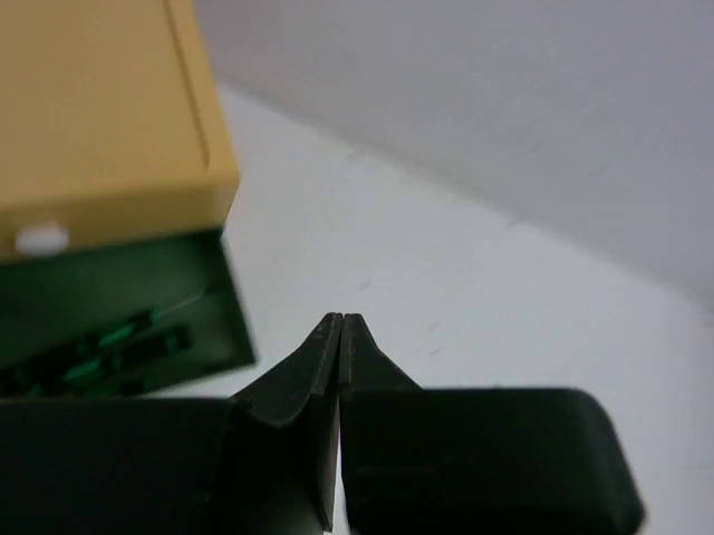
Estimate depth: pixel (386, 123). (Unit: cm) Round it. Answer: 44cm
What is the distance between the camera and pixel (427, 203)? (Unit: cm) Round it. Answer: 56cm
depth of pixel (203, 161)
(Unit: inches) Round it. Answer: 9in
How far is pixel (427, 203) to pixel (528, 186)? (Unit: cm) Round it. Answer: 12cm
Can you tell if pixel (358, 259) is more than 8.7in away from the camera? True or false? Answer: true
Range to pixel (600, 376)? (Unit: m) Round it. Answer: 0.63m
